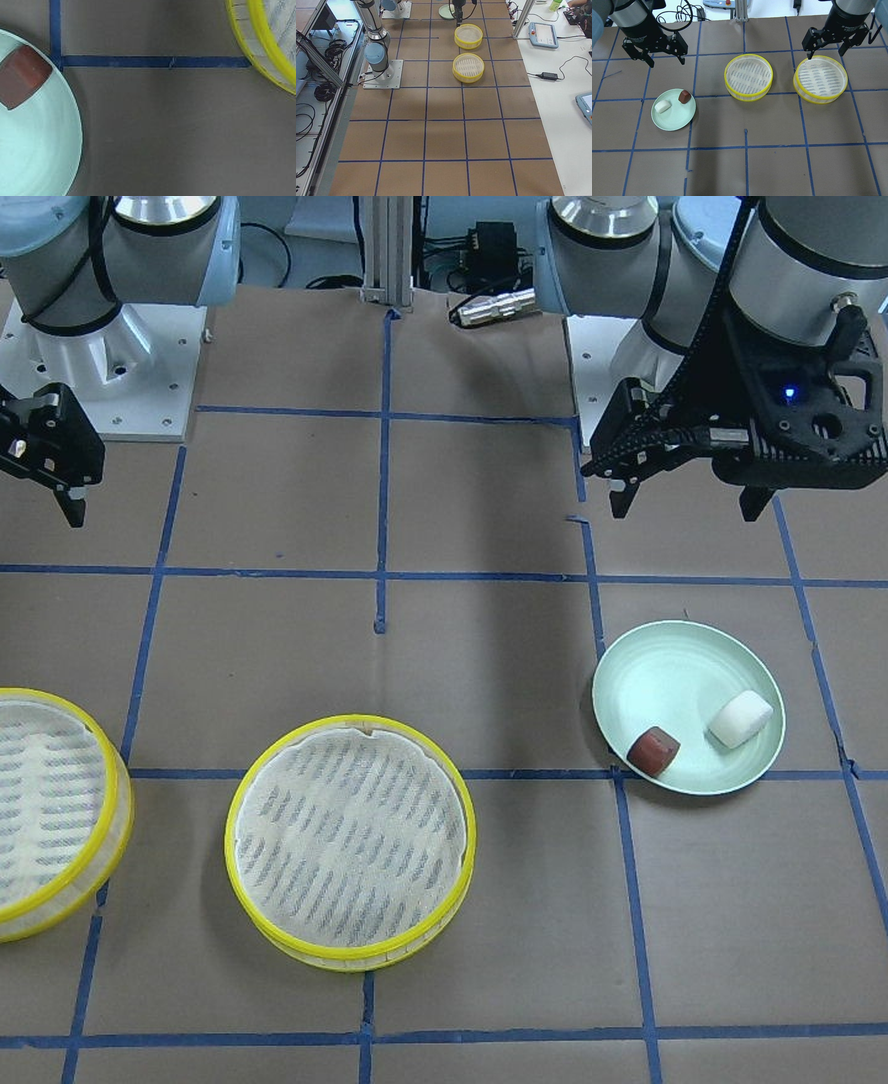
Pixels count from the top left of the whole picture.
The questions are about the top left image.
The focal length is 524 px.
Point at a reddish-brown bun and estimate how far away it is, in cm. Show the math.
Location: (19, 77)
Endpoints: (2, 60), (35, 93)
Apparent size = √((35 - 2)² + (93 - 60)²) = 47 px
True size ≈ 3.9 cm
Distance from the camera = focal length · true size / apparent size = 524 · 3.9 / 47 = 43.5 cm
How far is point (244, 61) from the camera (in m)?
0.482
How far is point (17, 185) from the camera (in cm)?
48.6
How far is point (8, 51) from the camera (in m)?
0.456
